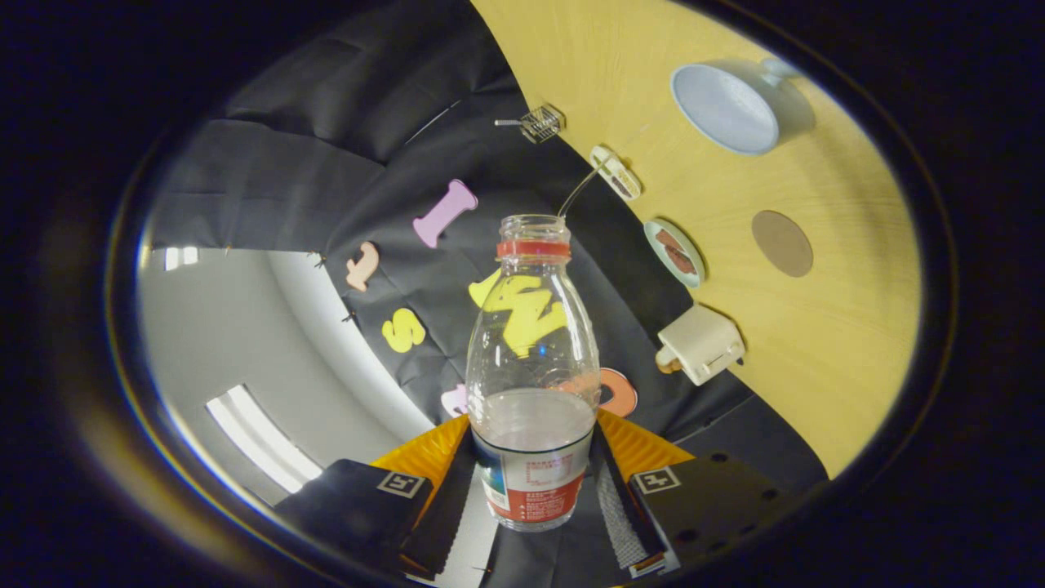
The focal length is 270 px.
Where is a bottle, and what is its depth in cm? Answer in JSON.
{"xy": [531, 374], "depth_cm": 9.6}
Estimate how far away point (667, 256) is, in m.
0.57
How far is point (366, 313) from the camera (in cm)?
121.9
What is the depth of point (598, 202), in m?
0.75
